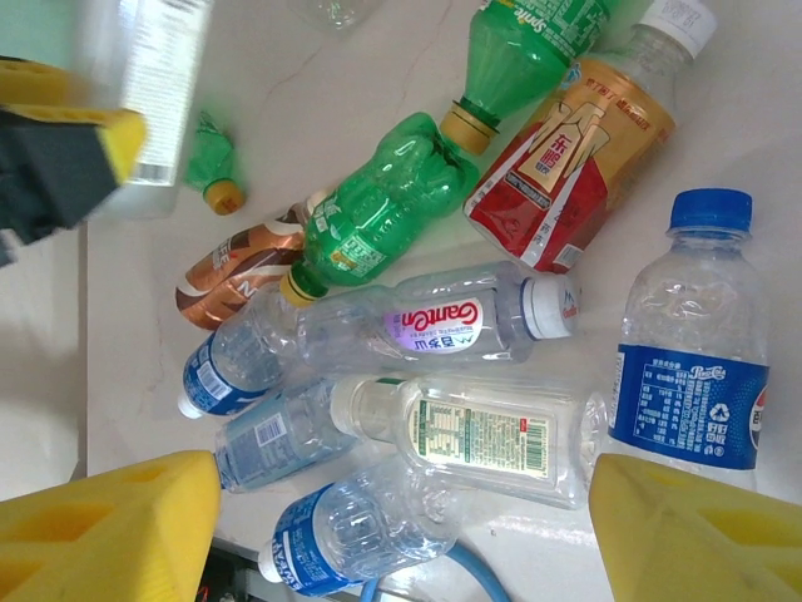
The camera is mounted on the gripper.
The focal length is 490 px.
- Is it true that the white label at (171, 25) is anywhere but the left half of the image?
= no
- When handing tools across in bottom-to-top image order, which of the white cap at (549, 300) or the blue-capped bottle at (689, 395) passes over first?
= the blue-capped bottle
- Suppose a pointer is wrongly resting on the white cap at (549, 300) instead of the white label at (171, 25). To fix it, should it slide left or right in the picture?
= left
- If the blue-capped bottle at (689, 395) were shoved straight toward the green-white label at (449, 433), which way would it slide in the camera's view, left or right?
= left
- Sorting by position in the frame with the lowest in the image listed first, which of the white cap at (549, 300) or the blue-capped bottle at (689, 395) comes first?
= the blue-capped bottle
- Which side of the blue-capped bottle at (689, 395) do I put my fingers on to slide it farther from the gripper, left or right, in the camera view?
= left
